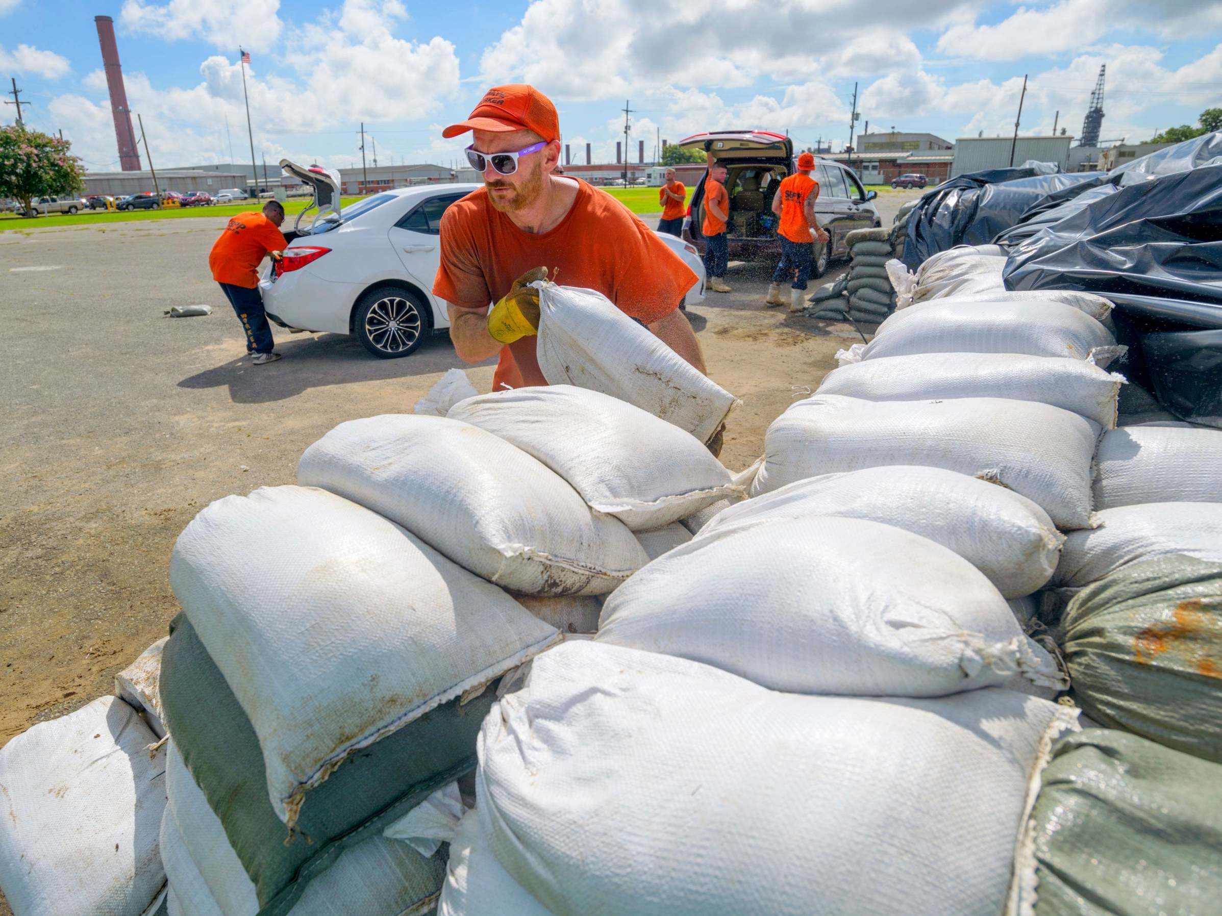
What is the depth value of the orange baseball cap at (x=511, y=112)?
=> 174.2 centimeters
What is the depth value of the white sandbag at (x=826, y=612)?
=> 100.2 centimeters
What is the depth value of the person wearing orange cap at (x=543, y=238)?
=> 186.3 centimeters
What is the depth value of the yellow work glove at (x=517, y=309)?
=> 172.2 centimeters
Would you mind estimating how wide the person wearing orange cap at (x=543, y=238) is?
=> 43.7 centimeters
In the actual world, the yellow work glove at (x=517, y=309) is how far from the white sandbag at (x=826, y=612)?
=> 97.5 centimeters
